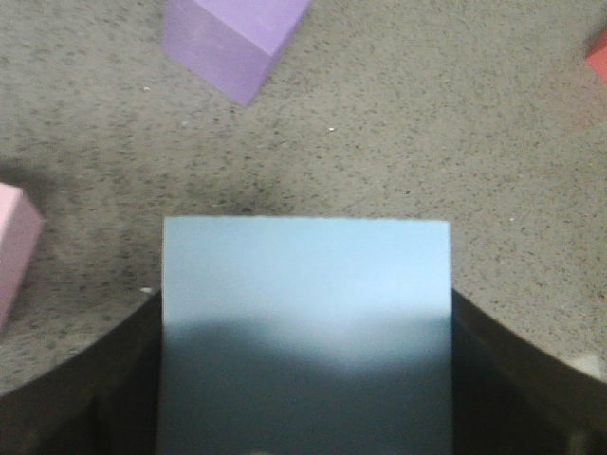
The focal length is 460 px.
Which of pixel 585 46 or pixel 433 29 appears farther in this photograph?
pixel 585 46

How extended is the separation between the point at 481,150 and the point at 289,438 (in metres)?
0.295

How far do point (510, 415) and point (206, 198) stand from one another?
0.211 m

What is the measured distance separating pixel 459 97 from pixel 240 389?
12.12 inches

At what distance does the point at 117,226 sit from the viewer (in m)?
0.243

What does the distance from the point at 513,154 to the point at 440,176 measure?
0.071 meters

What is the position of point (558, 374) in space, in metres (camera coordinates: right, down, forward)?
(0.041, 0.027, 0.076)

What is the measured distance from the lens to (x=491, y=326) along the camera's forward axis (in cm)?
9.3

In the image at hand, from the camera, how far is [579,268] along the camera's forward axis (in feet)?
1.133

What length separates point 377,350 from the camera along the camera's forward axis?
0.096m

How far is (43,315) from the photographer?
222 millimetres

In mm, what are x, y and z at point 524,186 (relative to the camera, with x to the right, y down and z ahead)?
(163, -15, 347)

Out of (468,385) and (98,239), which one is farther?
(98,239)

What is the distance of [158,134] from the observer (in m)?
0.263

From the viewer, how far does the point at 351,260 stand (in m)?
0.099

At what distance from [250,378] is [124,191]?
0.182m

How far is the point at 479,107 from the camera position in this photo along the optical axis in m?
0.351

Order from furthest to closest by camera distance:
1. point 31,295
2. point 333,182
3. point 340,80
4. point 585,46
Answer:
point 585,46 > point 340,80 > point 333,182 > point 31,295

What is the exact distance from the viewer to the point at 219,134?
10.84 inches

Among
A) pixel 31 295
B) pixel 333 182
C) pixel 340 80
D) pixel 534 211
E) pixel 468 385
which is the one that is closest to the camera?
pixel 468 385

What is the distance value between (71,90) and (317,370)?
0.737 ft

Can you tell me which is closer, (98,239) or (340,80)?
(98,239)

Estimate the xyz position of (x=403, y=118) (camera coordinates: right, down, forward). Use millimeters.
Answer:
(69, -61, 325)
